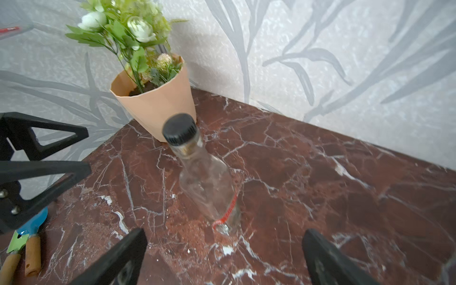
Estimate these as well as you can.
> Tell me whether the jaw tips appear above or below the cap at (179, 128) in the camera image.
The jaw tips appear below the cap at (179, 128) in the camera image.
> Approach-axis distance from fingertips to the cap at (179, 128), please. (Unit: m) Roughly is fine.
The cap at (179, 128): 0.06 m.
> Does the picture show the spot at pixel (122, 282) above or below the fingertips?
In the picture, the spot at pixel (122, 282) is below the fingertips.
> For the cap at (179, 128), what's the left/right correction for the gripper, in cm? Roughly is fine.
Roughly 4 cm left.
